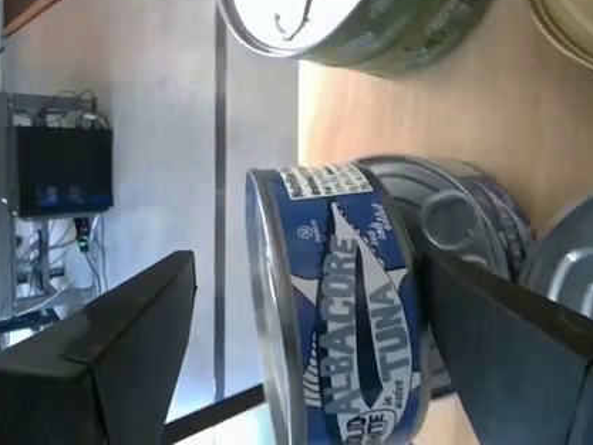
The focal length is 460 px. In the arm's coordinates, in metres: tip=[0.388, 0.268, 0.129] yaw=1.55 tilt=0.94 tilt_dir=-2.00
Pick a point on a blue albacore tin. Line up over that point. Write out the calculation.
Blue albacore tin: pixel (347, 306)
Where the gripper would land: (314, 273)
Offset right in the image ≈ 0.011 m
Offset up in the image ≈ -0.005 m
Image right, in the arm's axes = (cos(yaw), sin(yaw)) = (cos(1.55), sin(1.55)) = (0.021, 1.000)
Image up, in the arm's axes = (-sin(yaw), cos(yaw)) = (-1.000, 0.021)
Move = offset right × image right + offset up × image up = 0.011 × (0.021, 1.000) + (-0.005) × (-1.000, 0.021) = (0.005, 0.011) m
Goal = tip + move = (0.388, 0.268) + (0.005, 0.011) = (0.393, 0.279) m
Distance to move = √(0.005² + 0.011²) = 0.012 m
Lined up to begin with (within 0.02 m)? 0.012 < 0.02, so yes
